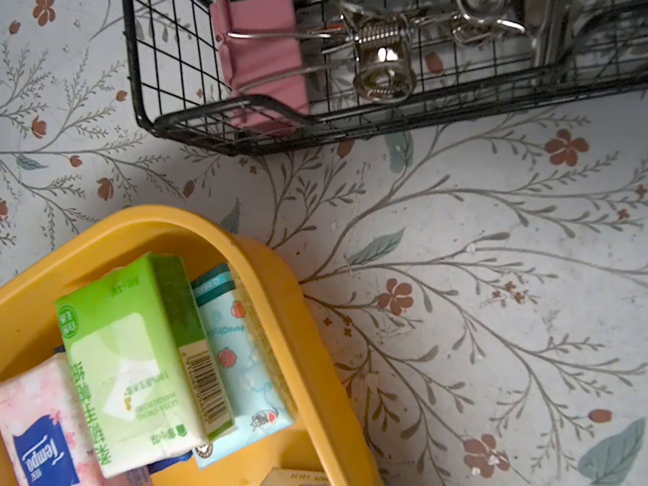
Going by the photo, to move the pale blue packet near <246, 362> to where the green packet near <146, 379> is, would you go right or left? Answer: left
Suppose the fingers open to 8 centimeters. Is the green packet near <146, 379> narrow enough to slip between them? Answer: Yes
